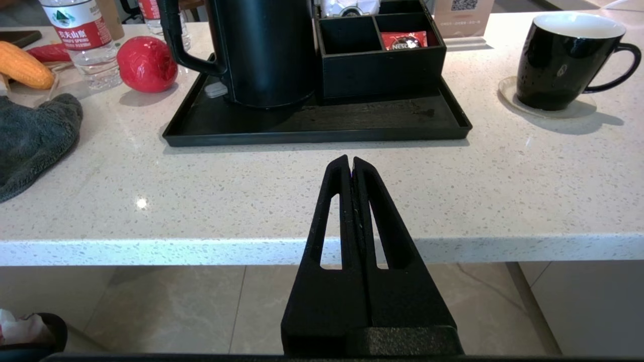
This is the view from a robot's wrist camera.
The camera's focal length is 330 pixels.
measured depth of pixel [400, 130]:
0.37 m
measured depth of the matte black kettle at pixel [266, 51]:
0.39 m
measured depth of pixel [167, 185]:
0.35 m
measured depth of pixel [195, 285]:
1.18 m
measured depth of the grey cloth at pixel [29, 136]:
0.38 m
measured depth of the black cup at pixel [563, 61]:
0.37 m
